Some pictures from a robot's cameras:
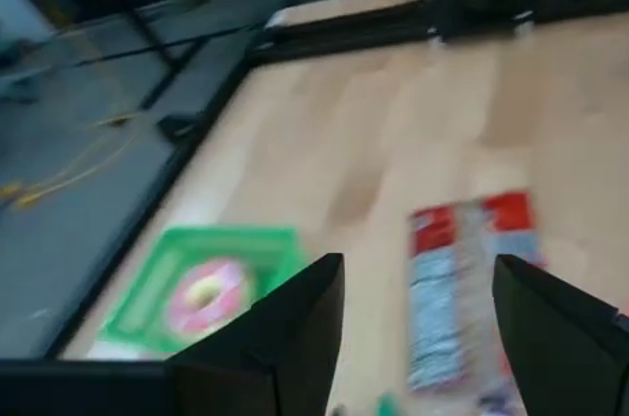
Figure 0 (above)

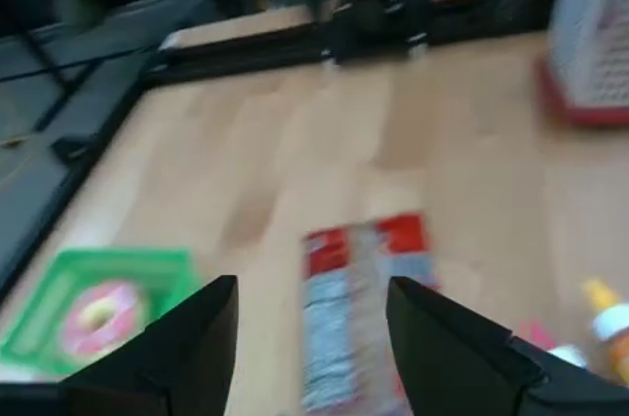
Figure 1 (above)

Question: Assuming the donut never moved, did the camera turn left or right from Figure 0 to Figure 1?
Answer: right

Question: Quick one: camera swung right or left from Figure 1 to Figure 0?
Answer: left

